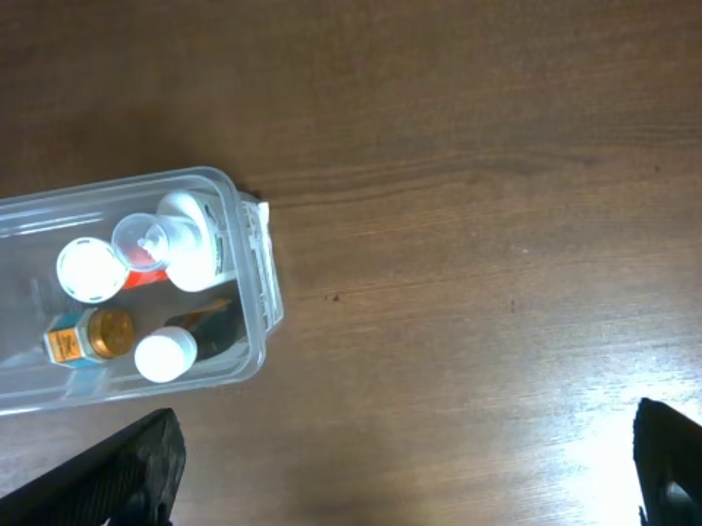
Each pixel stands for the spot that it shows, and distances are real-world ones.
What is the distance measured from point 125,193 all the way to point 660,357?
1.348ft

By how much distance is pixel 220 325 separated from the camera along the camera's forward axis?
33.4 cm

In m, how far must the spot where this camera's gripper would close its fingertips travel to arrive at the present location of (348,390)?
0.309

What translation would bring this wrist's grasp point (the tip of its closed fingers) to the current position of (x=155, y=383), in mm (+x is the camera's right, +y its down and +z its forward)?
(-132, 43, 221)

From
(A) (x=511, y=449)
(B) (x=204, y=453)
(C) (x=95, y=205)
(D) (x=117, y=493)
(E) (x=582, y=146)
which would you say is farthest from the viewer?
(B) (x=204, y=453)

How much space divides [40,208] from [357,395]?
0.264 m

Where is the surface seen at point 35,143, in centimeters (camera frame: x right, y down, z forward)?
(-25.8, -9.8, 40.8)

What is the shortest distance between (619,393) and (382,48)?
1.099 feet

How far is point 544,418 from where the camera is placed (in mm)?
377

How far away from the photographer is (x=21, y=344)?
42.6 cm

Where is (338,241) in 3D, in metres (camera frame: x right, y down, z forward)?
(-0.009, -0.017, 0.385)

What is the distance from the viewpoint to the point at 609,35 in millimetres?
345

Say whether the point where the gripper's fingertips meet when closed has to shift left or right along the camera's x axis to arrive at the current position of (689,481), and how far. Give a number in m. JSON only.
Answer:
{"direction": "right", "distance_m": 0.048}

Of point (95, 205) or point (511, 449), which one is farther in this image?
point (511, 449)

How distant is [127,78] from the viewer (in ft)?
1.293

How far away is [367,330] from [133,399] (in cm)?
21.0

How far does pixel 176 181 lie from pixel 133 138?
0.138m

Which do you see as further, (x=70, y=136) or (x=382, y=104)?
(x=70, y=136)

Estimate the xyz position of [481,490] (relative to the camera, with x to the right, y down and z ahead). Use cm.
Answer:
(11.0, 19.1, 39.0)

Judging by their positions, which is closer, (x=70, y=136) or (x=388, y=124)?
(x=388, y=124)

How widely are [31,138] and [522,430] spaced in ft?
1.544

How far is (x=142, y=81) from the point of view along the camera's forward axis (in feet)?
1.289

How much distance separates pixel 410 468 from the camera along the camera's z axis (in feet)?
1.296

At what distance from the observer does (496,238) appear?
0.369 metres

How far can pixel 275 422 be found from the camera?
1.330 ft

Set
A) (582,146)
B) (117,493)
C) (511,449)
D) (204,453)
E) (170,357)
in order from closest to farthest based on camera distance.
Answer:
(117,493), (170,357), (582,146), (511,449), (204,453)

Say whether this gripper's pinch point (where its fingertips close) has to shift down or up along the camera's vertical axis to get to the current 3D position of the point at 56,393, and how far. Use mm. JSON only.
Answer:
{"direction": "down", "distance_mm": 57}
